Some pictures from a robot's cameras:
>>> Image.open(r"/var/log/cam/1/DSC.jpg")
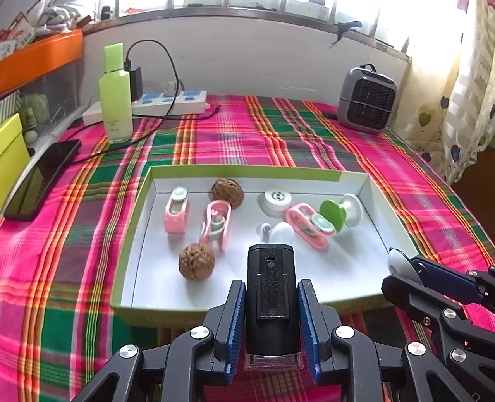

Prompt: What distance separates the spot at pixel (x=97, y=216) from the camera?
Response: Looks like 8.6 inches.

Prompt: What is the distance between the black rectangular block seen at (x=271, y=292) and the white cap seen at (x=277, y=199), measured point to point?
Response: Close to 5.1 inches.

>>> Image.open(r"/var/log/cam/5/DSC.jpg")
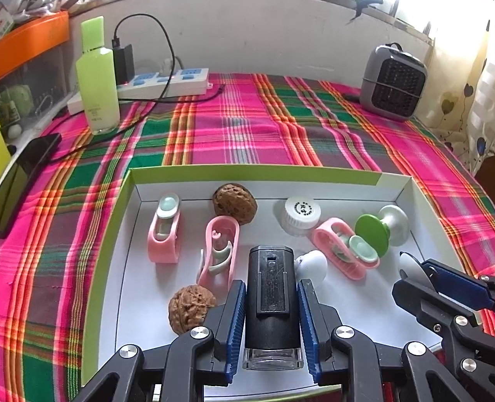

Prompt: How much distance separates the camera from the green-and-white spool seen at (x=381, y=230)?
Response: Around 5.7 inches.

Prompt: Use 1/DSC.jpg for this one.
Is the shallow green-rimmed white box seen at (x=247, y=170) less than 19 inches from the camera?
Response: Yes

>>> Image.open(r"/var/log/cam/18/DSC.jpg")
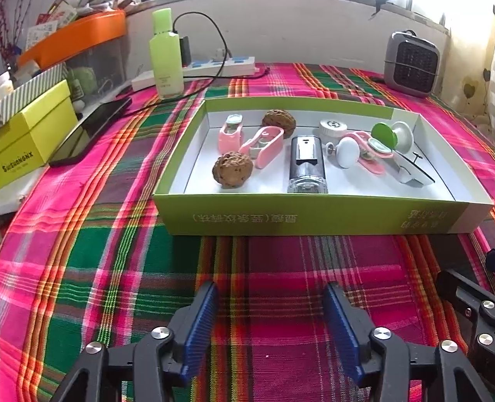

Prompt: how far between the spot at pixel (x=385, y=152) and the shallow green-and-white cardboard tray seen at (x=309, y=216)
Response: Around 4.0 inches, point to point.

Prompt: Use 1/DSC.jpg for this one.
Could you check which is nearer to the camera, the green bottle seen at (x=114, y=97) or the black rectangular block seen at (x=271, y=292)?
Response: Looks like the black rectangular block.

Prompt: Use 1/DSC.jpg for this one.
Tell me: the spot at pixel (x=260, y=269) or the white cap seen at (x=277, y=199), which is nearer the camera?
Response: That's the spot at pixel (x=260, y=269).

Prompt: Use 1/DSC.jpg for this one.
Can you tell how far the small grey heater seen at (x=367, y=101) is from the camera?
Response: About 15.8 inches from the camera.

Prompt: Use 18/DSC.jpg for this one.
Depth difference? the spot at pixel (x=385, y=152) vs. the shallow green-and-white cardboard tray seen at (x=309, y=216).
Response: 1.6 inches more distance.

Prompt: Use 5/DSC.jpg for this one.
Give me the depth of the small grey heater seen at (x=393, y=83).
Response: 12.5 inches or so.

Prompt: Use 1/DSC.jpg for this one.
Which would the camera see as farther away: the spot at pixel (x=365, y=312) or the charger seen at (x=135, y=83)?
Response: It would be the charger seen at (x=135, y=83).

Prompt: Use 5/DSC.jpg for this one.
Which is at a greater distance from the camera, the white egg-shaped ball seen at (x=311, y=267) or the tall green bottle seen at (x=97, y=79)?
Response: That's the tall green bottle.

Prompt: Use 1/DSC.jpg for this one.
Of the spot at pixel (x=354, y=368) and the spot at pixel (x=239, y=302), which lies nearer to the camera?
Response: The spot at pixel (x=354, y=368).

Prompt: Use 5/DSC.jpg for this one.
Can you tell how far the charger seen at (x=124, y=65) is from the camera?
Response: Roughly 12.0 inches.

